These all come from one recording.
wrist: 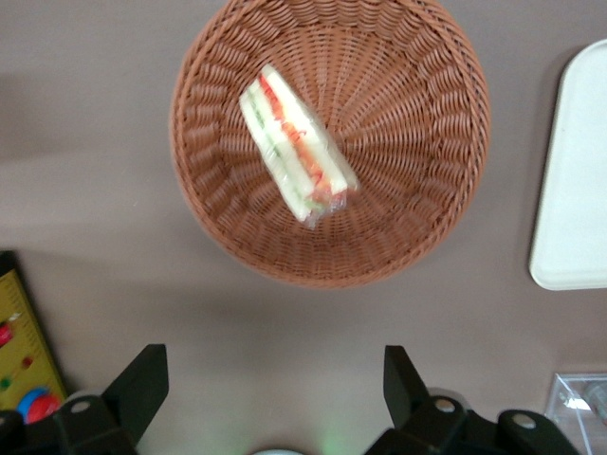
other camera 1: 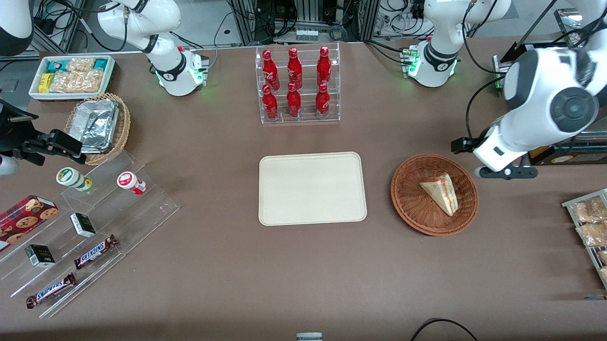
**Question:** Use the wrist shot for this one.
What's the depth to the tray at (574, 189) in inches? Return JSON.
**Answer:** {"result_in": 16}

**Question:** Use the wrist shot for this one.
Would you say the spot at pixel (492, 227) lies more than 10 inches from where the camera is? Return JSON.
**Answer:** {"result": true}

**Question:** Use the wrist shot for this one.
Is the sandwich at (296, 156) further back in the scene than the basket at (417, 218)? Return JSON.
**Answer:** {"result": false}

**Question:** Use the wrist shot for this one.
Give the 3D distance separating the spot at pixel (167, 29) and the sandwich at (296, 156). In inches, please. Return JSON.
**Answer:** {"result_in": 8}

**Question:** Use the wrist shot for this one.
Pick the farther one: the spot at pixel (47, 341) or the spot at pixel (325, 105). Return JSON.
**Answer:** {"result": "spot at pixel (47, 341)"}

